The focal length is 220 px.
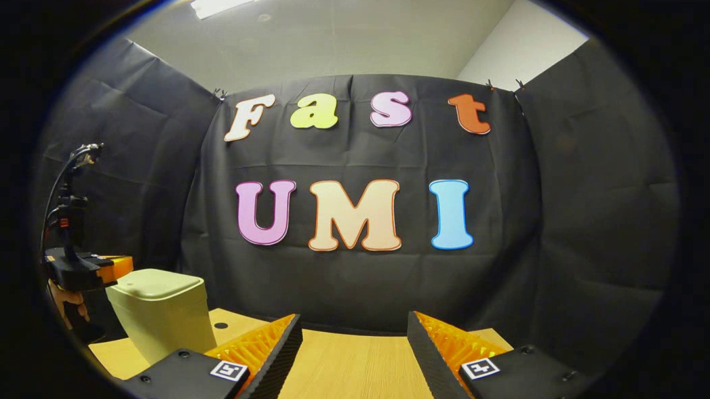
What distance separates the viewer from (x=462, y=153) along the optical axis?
0.864m

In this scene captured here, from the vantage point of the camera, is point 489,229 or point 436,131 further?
point 436,131

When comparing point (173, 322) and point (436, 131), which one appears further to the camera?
point (436, 131)

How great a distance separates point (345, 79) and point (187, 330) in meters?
1.334

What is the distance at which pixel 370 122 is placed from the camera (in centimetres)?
96.6

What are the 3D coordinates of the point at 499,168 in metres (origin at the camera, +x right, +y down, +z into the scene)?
(0.624, -0.183, 0.823)

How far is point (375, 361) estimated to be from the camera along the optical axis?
17.98 inches

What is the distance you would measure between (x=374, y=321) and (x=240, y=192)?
83.9 cm

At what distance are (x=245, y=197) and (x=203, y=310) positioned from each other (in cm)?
66.9

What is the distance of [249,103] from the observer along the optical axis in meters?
1.133

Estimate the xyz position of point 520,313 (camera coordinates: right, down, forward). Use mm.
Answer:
(752, 526, 658)

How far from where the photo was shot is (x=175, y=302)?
0.775 feet

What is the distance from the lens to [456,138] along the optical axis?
35.14 inches

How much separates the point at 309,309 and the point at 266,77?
68.04 inches

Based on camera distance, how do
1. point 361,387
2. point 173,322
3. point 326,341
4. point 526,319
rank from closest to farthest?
1. point 173,322
2. point 361,387
3. point 326,341
4. point 526,319

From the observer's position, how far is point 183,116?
2.991 ft

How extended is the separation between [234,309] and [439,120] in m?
1.372

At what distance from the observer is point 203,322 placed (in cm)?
29.5

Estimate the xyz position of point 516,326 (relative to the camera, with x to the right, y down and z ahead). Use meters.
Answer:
(0.748, 0.599, 0.645)

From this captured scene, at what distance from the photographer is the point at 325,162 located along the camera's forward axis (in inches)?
36.18

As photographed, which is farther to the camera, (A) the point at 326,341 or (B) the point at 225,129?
(B) the point at 225,129

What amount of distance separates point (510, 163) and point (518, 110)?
471 mm

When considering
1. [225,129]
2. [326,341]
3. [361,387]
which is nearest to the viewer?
[361,387]
